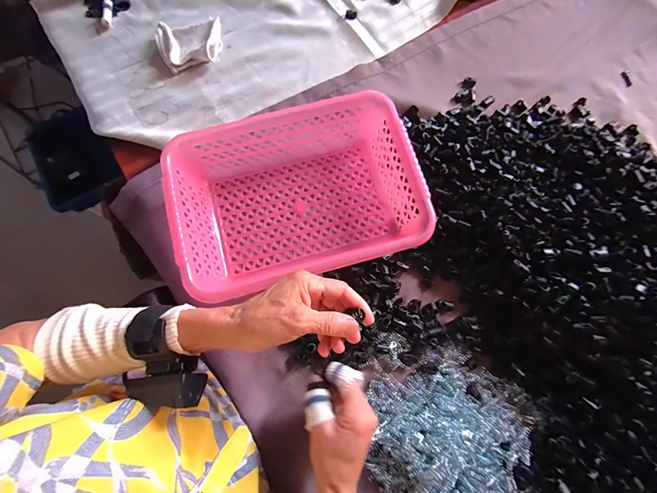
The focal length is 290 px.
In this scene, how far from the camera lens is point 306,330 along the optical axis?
0.247 m

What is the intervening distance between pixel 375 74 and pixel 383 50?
65 millimetres

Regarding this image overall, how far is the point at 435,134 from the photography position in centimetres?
43.8

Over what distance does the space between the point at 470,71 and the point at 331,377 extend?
0.528 metres

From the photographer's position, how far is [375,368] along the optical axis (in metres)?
0.385

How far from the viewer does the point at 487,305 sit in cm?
39.0

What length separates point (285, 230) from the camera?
1.400 feet

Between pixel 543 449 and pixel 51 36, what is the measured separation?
96.9 cm

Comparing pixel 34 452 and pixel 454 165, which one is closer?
pixel 34 452

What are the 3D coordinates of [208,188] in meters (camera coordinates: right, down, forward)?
(-0.179, -0.087, 0.436)

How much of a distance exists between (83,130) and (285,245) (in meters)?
0.661

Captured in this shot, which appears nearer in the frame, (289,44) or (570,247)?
(570,247)

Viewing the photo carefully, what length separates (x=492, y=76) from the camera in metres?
0.488

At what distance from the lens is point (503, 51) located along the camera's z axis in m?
0.502

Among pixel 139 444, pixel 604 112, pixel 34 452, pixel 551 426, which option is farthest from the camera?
pixel 604 112

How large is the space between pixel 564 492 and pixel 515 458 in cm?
5.8

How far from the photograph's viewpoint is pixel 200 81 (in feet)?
1.583

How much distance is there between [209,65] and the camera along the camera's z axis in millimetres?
486

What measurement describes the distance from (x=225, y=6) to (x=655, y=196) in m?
0.707

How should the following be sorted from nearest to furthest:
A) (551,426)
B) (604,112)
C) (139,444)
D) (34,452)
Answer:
(34,452) → (139,444) → (551,426) → (604,112)

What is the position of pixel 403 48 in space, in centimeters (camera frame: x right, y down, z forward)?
(12.7, -33.7, 49.8)

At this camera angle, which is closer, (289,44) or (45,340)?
(45,340)

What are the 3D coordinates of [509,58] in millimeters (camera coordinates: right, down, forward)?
(309, -321, 498)
